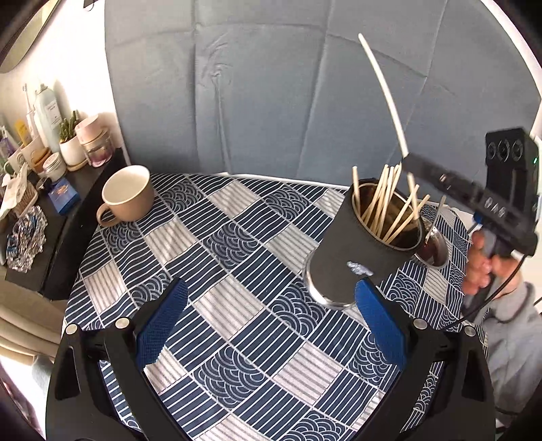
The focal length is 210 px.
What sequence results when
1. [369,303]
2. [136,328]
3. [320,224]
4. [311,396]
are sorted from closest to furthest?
[136,328] < [369,303] < [311,396] < [320,224]

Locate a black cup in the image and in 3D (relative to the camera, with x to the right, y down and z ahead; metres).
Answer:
(359, 251), at (0.091, 0.030, 0.200)

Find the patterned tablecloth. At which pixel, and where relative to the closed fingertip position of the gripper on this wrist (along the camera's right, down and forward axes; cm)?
(216,271), offset (-8.0, 4.1, 17.4)

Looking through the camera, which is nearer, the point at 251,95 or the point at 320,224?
the point at 251,95

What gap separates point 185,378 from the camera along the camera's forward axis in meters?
0.20

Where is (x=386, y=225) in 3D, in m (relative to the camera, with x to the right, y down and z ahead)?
(0.153, 0.005, 0.245)

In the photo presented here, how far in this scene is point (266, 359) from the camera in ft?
0.77

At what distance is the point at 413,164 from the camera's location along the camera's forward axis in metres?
0.15

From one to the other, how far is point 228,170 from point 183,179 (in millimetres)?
99

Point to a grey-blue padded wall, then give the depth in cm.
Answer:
(271, 84), 28.6 cm

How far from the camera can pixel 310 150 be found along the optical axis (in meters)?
0.39

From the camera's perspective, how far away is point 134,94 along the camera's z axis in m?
0.27

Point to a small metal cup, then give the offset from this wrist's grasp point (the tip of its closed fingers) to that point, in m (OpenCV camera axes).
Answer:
[435,249], offset (0.385, 0.030, 0.240)

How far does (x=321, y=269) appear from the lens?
275 millimetres

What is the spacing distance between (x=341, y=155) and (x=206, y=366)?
43.6 cm

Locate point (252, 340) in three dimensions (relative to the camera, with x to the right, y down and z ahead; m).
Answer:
(-0.024, 0.160, 0.250)

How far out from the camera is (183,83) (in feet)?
0.90

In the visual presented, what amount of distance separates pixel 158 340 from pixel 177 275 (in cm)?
24.1

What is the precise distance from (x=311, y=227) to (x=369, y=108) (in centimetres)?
25.0

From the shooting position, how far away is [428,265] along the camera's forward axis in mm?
315

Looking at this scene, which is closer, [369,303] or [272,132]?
[369,303]

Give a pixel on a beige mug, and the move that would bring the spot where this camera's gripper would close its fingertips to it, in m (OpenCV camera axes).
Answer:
(127,193), offset (-0.273, -0.088, 0.199)

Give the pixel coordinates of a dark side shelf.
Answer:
(63, 240)
